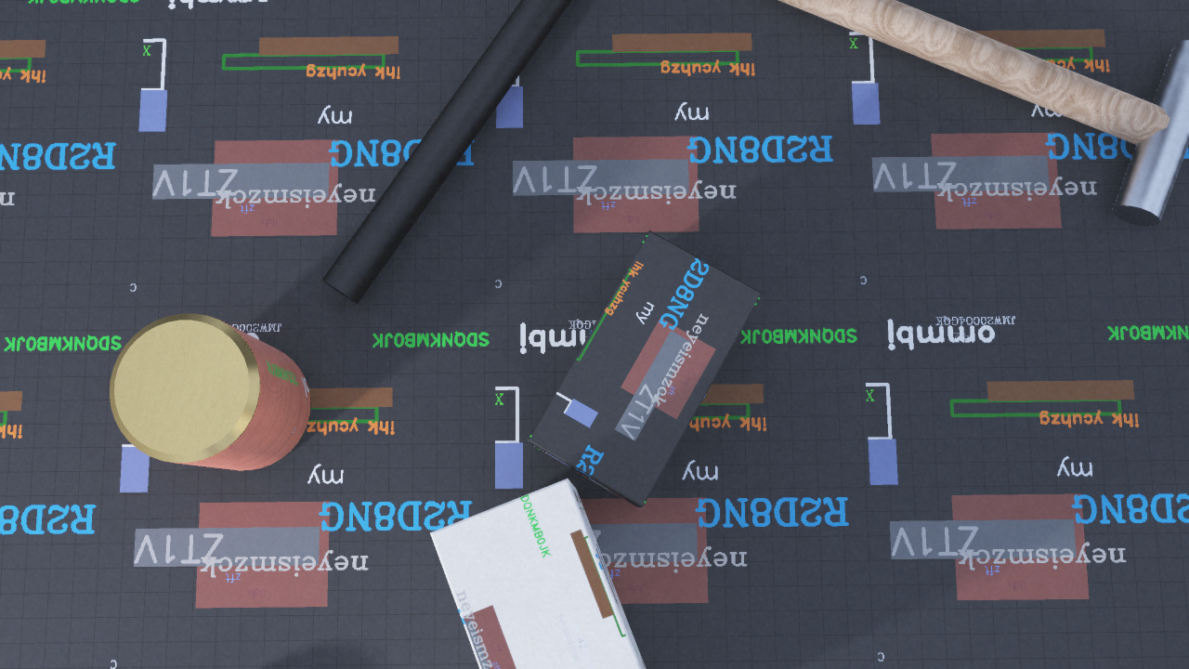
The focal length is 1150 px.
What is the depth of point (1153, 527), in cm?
65.8
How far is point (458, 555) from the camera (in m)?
0.45
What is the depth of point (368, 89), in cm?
69.9
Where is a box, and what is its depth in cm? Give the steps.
Pixel: (645, 369)
Endpoints: (583, 476), (704, 261)
Size in pixels = √((704 - 583)² + (476 - 261)²) = 247 px
Physical size ≈ 12.9 cm
Depth = focal length · physical size / size in pixels = 1150 · 12.9 / 247 = 60.1 cm
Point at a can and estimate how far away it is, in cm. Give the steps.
Pixel: (208, 395)
Endpoints: (201, 466), (219, 319)
Size in pixels = √((219 - 201)² + (466 - 319)²) = 148 px
Physical size ≈ 7.2 cm
Depth = focal length · physical size / size in pixels = 1150 · 7.2 / 148 = 55.9 cm
